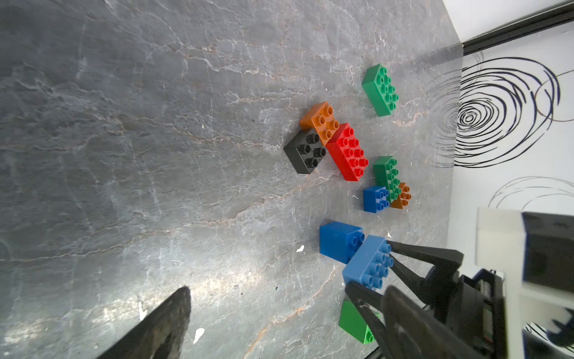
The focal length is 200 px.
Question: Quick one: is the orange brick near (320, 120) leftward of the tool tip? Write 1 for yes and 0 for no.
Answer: 0

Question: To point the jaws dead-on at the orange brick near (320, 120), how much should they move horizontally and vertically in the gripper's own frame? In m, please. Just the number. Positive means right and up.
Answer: [0.036, 0.047]

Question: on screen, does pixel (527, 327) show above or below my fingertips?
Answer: below

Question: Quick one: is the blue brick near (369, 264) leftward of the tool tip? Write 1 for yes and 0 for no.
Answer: 0

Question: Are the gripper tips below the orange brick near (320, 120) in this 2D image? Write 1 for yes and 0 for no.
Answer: 1

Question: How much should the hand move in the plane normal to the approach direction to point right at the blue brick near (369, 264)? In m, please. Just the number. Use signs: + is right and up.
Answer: [0.082, -0.066]

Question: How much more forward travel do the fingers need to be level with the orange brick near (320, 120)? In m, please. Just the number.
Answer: 0.148

